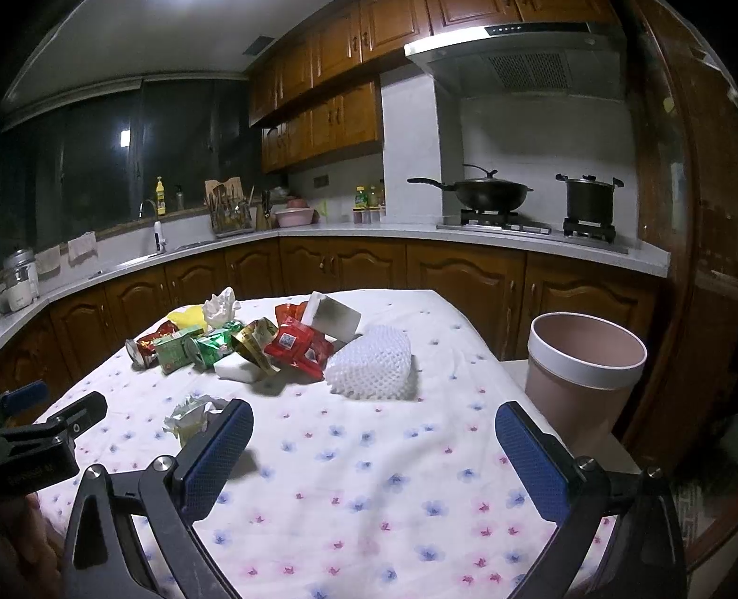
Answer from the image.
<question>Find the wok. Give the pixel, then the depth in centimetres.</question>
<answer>(480, 193), 104.8 centimetres</answer>
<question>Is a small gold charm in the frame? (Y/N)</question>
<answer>N</answer>
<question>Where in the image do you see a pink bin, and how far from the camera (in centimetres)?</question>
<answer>(586, 376), 27.1 centimetres</answer>
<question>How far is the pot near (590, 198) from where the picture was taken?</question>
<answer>77.3 centimetres</answer>
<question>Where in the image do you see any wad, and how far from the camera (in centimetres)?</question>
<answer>(190, 416), 18.6 centimetres</answer>
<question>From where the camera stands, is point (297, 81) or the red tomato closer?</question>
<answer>I'd need a view that shows the red tomato, and this one doesn't.</answer>
